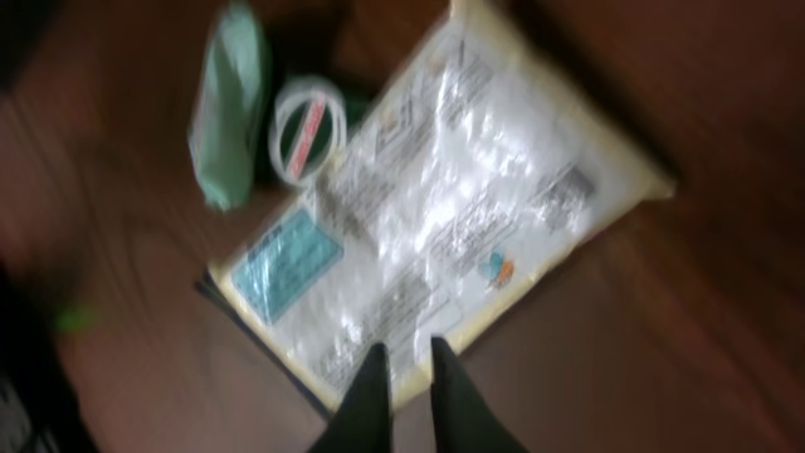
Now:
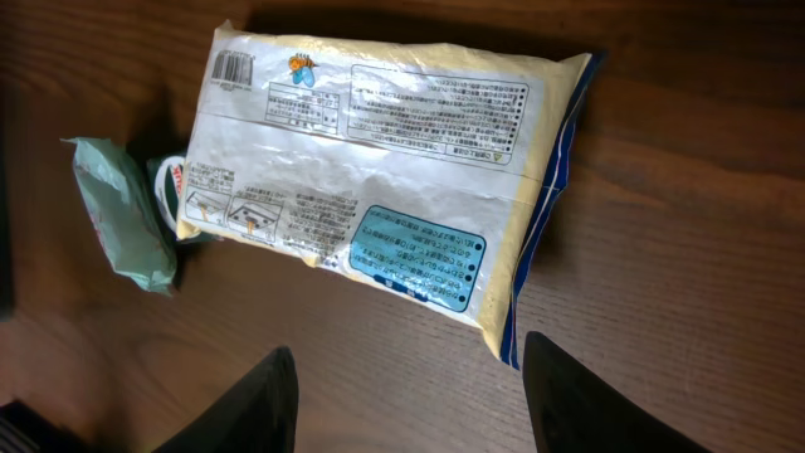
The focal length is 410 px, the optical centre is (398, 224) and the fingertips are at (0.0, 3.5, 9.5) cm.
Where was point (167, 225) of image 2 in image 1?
[269, 155]
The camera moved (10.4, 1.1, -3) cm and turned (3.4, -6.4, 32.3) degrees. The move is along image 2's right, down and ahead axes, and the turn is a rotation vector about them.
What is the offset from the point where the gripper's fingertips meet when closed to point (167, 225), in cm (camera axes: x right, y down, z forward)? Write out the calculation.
In image 1: (269, 155)
Lens distortion: small
With the camera's turn undone = (269, 155) rotated by (-3.4, 6.4, -32.3) degrees = (306, 245)
Shift in x = 306 - 167 = 139 px
Pixels from centre = 306 - 398 = -92 px
Depth = (focal length * move right - pixels from centre * move ahead) / shift = (410 * 10.4 - (-92) * (-3)) / 139 = (4264 - 276) / 139 = 3988 / 139 = 28.7 cm
Right of the camera ~ -16.4 cm
Down from the camera ~ 0.1 cm
From the fingertips = (right, down, depth) - fingertips = (-16.4, 0.1, 28.7) - (0.0, 3.5, 9.5) = (-16.4, -3.4, 19.2) cm
Between the fingers? no
